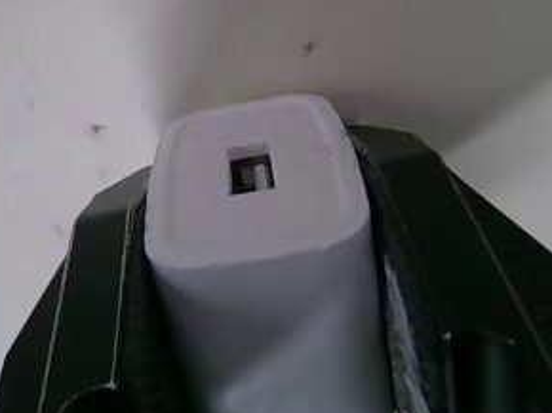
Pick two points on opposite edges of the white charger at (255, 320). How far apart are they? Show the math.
Actual span ≈ 2.1 cm
Edges: (174, 331), (377, 304)
Apparent span = √((377 - 174)² + (331 - 304)²) = 205 px
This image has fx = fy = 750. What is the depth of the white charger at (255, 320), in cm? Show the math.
Distance from the camera = focal length · actual span / apparent span = 750 · 2.1 / 205 = 7.7 cm
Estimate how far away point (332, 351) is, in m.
0.075
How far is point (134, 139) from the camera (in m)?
0.105
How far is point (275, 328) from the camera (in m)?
0.073
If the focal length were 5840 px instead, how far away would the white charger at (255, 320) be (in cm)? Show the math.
Distance from the camera = focal length · actual span / apparent span = 5840 · 2.1 / 205 = 59.8 cm
